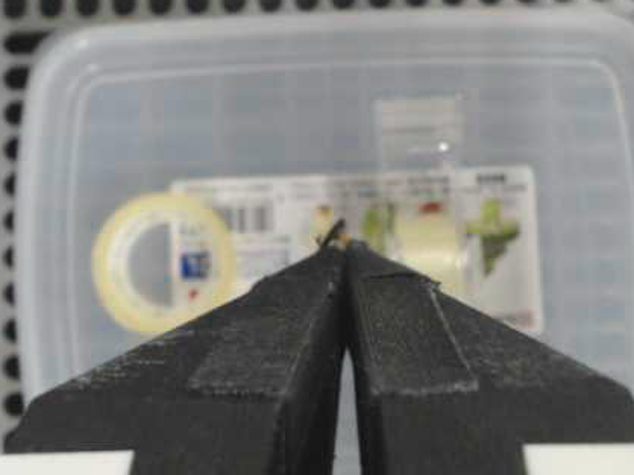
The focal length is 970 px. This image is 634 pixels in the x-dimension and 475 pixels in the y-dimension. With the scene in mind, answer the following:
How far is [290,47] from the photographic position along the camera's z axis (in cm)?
32.1

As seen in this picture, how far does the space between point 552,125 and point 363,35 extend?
0.069 metres

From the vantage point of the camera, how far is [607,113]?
0.314 metres

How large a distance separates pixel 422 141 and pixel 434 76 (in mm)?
24

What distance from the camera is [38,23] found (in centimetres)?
33.8

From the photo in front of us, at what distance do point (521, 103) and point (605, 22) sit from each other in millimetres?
40

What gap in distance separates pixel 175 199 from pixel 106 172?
0.090ft

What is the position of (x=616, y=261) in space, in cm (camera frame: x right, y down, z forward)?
(9.7, 0.8, 30.8)

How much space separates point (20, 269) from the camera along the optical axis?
0.309m

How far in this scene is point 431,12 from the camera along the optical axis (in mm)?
318

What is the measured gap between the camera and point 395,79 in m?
0.319

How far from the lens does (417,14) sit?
0.319 meters

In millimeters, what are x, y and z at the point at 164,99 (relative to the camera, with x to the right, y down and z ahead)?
(-50, -46, 321)

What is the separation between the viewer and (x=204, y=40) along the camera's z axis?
32.4cm

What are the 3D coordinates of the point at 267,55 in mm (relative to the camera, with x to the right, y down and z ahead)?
(-16, -61, 322)

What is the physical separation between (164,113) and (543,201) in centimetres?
12.8

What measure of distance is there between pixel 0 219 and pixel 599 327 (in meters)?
0.200

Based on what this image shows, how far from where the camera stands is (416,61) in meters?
0.319
